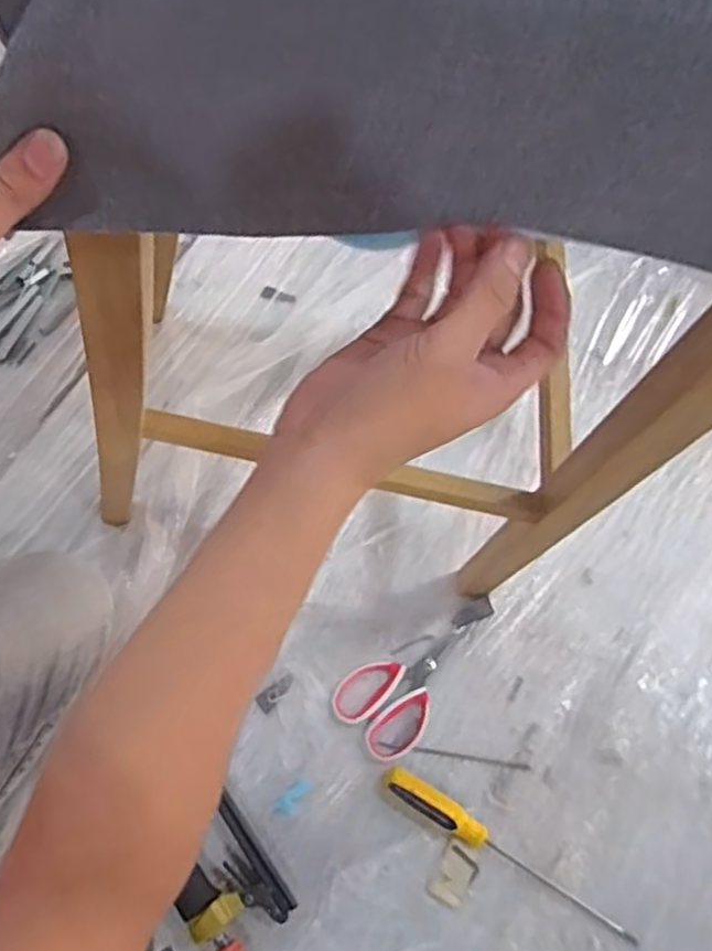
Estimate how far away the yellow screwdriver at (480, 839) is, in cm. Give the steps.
Edges: (393, 766), (634, 947)
True span across the line of sight ≈ 30.8 cm
Span in the image = √((634 − 393)² + (947 − 766)²) = 301 px
Focal length ≈ 770 px
Depth = focal length × true span ÷ span in the image = 770 × 30.8 ÷ 301 = 78.8 cm
